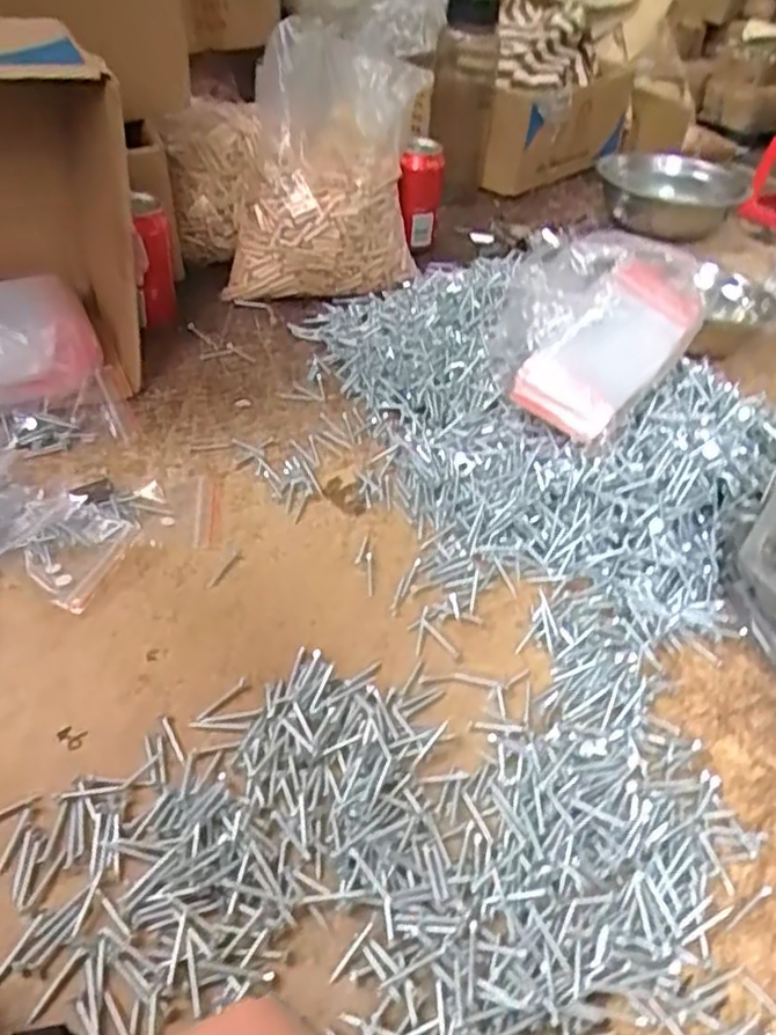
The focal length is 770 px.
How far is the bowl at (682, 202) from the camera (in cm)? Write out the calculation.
Endpoints: (595, 169), (746, 199)
Real span ≈ 21.5 cm
Apparent span = √((746 - 595)² + (199 - 169)²) = 154 px
Distance = focal length × real span / apparent span = 770 × 21.5 / 154 = 107.5 cm
